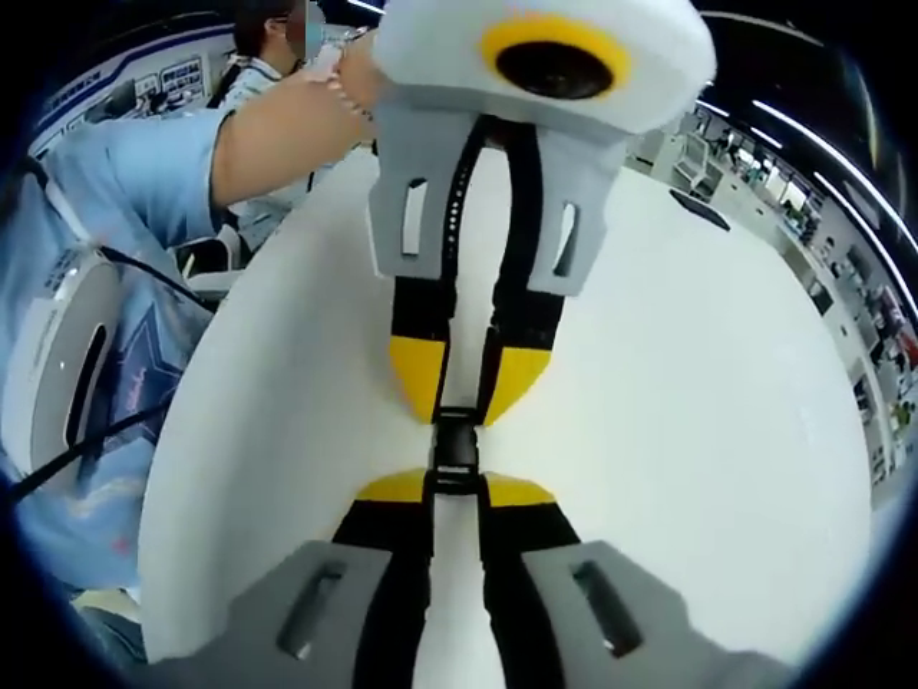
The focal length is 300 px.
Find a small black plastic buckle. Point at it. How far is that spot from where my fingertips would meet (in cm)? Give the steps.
Where the fingertips would meet: at (482, 465), depth ≈ 12.8 cm
Small black plastic buckle: at (453, 470), depth ≈ 12.7 cm
Ahead = object depth − fingertip depth = 12.7 − 12.8 = -0.1 cm
Right of the fingertips ≈ -1.3 cm
Down from the fingertips ≈ 0.2 cm
Distance = √(ahead² + right² + down²) = √((-0.1)² + (-1.3)² + 0.2²) = 1.3 cm
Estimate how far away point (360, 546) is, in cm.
5.8
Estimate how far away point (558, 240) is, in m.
0.094
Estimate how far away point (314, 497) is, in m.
0.112
